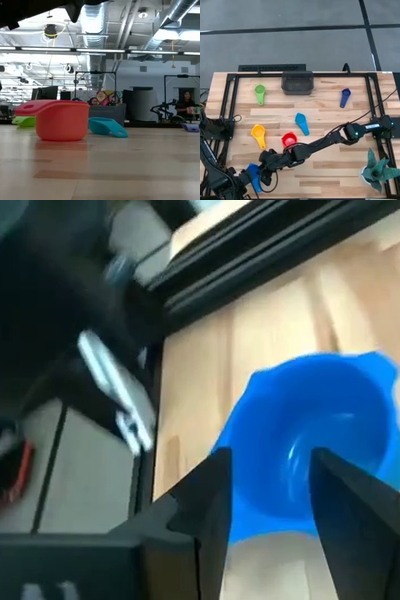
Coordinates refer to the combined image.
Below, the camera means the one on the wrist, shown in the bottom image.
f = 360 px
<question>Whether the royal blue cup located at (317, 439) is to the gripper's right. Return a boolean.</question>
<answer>True</answer>
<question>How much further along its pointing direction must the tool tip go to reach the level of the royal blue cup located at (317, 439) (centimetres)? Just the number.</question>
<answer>7.6</answer>
